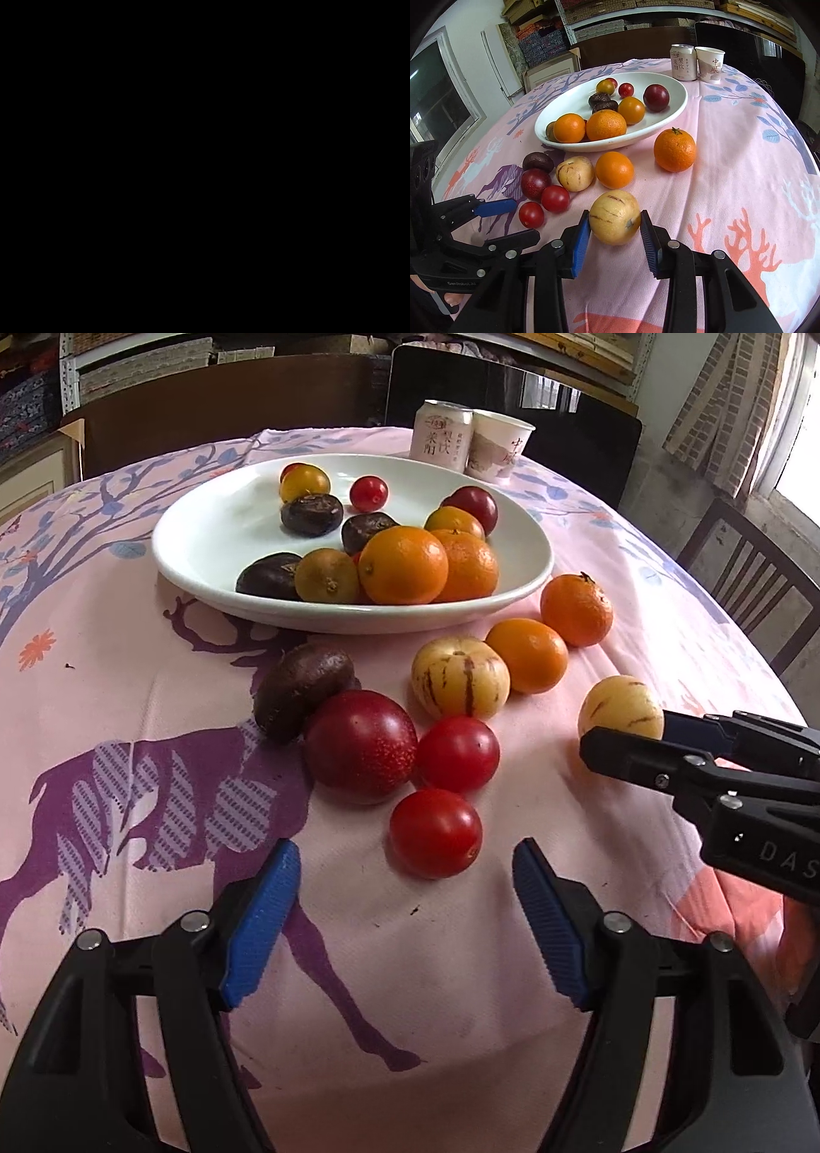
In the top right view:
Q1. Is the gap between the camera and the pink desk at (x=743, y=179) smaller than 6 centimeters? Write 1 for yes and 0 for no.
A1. 0

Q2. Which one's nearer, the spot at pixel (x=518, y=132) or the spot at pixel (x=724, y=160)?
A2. The spot at pixel (x=724, y=160).

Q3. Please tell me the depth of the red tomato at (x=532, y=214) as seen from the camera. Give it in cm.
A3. Roughly 13.8 centimeters.

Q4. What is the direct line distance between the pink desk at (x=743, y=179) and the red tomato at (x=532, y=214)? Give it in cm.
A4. Roughly 21.9 centimeters.

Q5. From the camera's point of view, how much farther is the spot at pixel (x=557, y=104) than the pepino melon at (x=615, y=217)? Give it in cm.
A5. Roughly 19.0 centimeters.

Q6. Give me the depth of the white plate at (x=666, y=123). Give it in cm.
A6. Roughly 15.8 centimeters.

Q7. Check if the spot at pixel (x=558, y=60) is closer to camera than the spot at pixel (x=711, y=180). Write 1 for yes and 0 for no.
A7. 0

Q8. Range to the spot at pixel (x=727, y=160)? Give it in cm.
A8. Roughly 14.3 centimeters.

